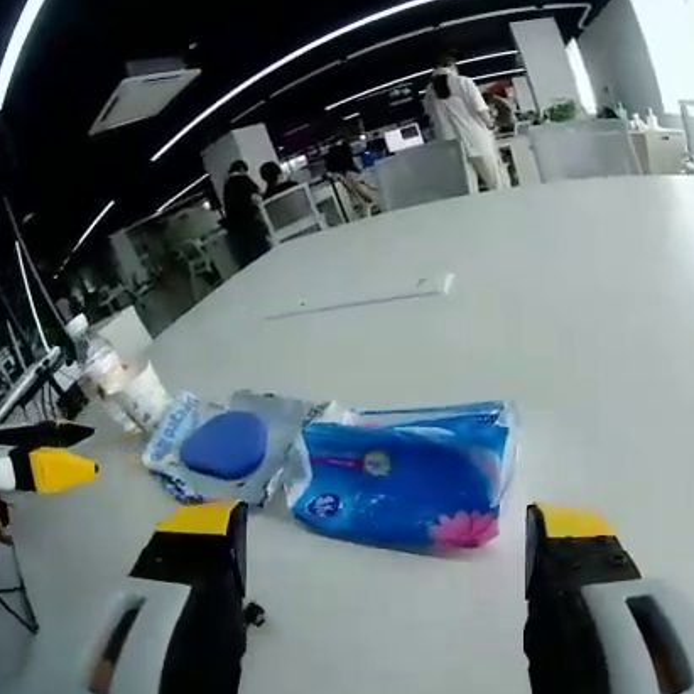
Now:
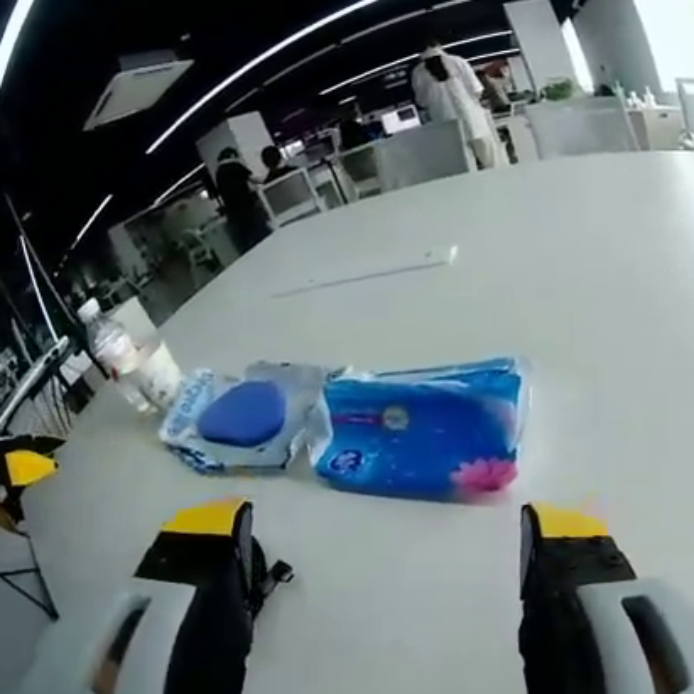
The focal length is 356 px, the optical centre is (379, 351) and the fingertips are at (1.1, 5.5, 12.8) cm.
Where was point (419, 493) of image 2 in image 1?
[398, 544]
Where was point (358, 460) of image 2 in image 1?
[336, 505]
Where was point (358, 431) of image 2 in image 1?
[338, 474]
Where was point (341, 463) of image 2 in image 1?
[319, 507]
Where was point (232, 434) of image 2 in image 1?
[213, 465]
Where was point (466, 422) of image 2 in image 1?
[449, 473]
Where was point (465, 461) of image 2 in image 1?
[445, 514]
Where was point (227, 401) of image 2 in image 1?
[210, 429]
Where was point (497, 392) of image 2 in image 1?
[483, 443]
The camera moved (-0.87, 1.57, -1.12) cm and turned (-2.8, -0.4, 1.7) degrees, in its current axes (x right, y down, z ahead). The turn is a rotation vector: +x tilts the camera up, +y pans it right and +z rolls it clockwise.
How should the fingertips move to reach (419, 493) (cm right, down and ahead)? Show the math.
Match in image 1: (398, 544)
Lens distortion: too large to triangulate
Estimated depth ≈ 19.1 cm
Right of the camera ≈ 2.3 cm
Down from the camera ≈ 8.2 cm
From the fingertips = (right, down, depth) − fingertips = (2.3, 8.2, 19.1) − (1.1, 5.5, 12.8) = (1.2, 2.7, 6.3) cm
Between the fingers? no
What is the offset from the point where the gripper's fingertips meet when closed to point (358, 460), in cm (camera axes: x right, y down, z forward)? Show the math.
Match in image 1: (336, 505)
Lens distortion: too large to triangulate
Estimated depth ≈ 21.8 cm
Right of the camera ≈ -1.3 cm
Down from the camera ≈ 6.9 cm
From the fingertips = (right, down, depth) − fingertips = (-1.3, 6.9, 21.8) − (1.1, 5.5, 12.8) = (-2.4, 1.4, 9.0) cm
Between the fingers? no
